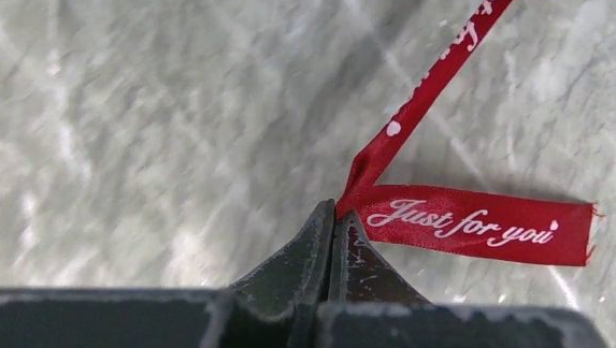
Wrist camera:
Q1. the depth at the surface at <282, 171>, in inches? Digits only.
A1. 6.7

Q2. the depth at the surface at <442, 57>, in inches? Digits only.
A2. 6.1

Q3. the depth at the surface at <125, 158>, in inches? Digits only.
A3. 6.5

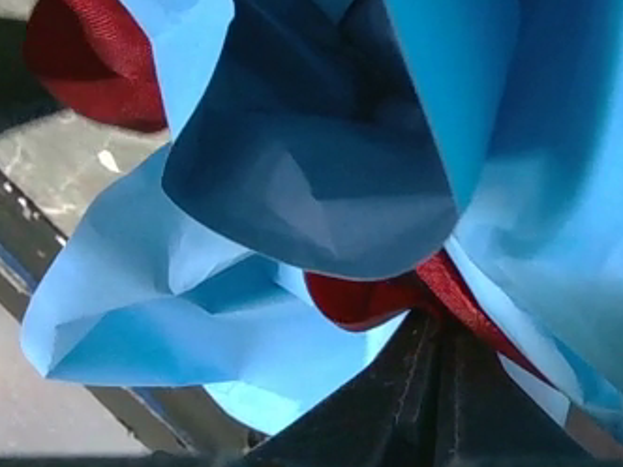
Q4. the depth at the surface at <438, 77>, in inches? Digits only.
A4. 3.3

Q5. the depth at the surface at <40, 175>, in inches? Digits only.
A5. 13.1

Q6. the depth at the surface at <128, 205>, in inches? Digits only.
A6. 6.5

